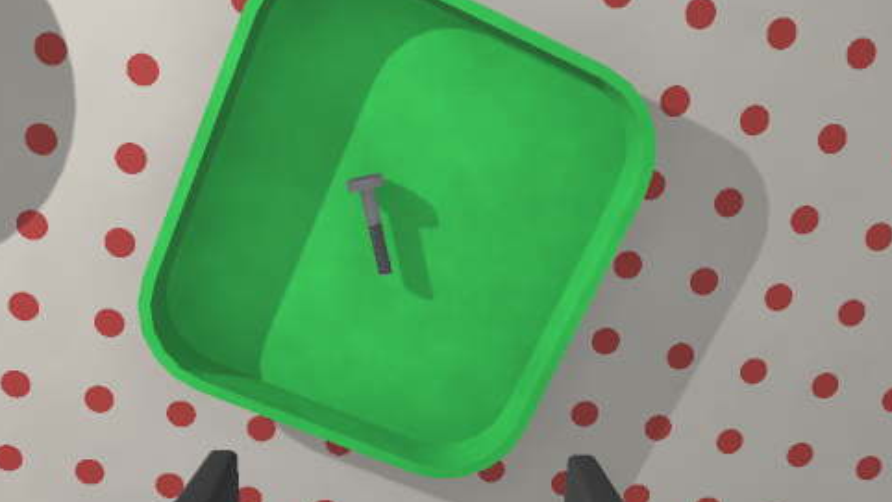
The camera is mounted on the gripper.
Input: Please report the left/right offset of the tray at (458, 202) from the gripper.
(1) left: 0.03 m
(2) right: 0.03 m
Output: 2
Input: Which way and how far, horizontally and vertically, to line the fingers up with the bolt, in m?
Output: left: 0.02 m, then up: 0.01 m
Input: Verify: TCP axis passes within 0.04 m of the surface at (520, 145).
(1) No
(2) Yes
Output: 1
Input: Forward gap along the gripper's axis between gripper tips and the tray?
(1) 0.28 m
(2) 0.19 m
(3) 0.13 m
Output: 1
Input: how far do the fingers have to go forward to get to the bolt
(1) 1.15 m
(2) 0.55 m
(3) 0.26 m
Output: 3
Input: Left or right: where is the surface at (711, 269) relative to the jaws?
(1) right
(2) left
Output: 1
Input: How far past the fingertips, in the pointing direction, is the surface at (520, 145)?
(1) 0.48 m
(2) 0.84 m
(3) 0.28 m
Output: 3
